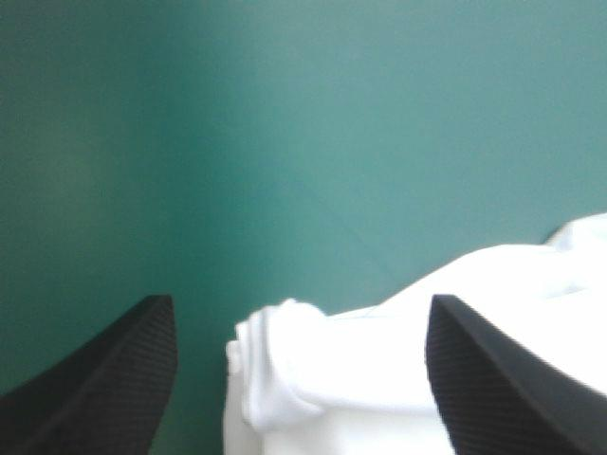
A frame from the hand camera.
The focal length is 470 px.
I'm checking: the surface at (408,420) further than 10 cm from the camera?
Yes
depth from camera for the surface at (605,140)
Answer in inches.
10.5 in
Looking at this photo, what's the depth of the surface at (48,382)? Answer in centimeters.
7.8 cm
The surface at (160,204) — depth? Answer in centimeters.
25.1 cm
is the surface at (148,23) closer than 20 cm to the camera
No
